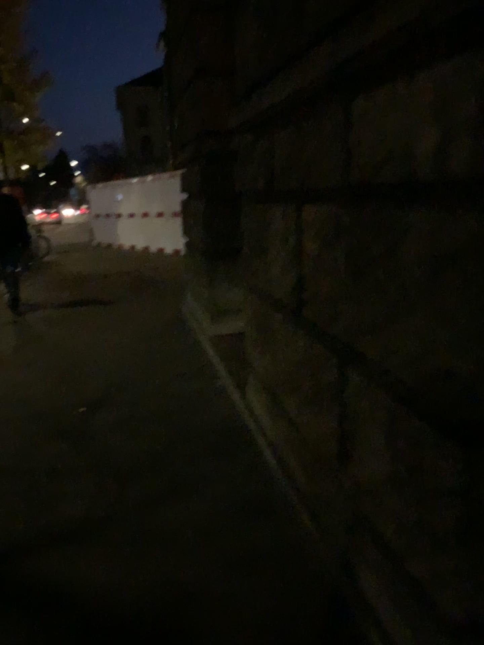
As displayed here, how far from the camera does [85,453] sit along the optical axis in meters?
3.00

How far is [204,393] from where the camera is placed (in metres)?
3.83

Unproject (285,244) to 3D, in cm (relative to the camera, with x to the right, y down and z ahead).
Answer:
(20, -32, 240)

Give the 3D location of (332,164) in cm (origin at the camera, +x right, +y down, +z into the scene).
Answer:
(31, -51, 182)

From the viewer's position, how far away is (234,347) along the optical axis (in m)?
4.34

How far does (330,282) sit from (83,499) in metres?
1.57

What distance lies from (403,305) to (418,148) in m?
0.38

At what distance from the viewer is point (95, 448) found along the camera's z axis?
120 inches

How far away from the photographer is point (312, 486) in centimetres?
227

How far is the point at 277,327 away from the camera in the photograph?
2631 mm

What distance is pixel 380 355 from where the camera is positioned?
5.12 ft

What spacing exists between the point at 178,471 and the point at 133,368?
1.91m

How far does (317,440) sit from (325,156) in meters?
1.11

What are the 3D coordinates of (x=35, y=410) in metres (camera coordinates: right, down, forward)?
(-1.41, 0.65, 3.69)

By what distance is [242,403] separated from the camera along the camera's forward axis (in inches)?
139

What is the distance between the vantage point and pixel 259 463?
2779 millimetres
